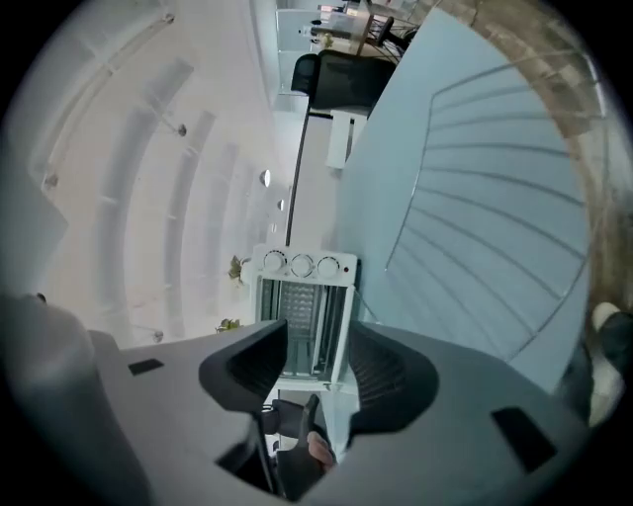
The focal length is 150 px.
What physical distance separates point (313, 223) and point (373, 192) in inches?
18.97

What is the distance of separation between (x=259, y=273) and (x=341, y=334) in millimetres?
263

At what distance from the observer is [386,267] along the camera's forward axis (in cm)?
26.3

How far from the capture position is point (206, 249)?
3.324 meters

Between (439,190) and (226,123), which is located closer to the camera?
(439,190)

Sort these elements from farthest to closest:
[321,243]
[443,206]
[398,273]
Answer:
1. [321,243]
2. [398,273]
3. [443,206]

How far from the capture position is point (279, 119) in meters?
3.117

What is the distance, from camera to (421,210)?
0.180 metres

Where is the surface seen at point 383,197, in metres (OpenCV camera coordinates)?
(0.142, -0.117, 0.299)

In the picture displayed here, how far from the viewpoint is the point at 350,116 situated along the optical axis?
26.51 inches

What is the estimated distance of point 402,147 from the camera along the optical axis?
22.6cm

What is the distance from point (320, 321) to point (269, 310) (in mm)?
149

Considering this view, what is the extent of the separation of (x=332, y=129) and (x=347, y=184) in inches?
15.70

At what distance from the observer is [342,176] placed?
741mm

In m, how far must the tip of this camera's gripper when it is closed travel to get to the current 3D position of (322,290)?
0.299

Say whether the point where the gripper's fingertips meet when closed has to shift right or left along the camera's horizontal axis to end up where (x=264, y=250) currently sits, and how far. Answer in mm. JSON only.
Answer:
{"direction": "left", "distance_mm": 115}

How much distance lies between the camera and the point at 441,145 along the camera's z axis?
0.134 m

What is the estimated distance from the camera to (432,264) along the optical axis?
0.153 m

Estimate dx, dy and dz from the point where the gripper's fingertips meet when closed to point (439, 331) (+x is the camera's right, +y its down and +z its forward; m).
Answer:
(0.138, 0.034, 0.016)

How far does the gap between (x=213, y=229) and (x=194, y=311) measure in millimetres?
2157

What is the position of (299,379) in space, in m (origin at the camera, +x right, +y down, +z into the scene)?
(-0.056, 0.386, 0.362)

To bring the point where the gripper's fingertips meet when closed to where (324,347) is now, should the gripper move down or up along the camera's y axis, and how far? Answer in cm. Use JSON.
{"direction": "down", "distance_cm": 24.5}

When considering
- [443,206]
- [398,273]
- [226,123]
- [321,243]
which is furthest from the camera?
[226,123]

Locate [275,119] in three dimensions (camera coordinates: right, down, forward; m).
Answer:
(-1.111, -3.466, 3.089)

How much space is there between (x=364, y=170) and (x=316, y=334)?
1.705 ft

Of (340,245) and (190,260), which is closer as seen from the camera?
(340,245)
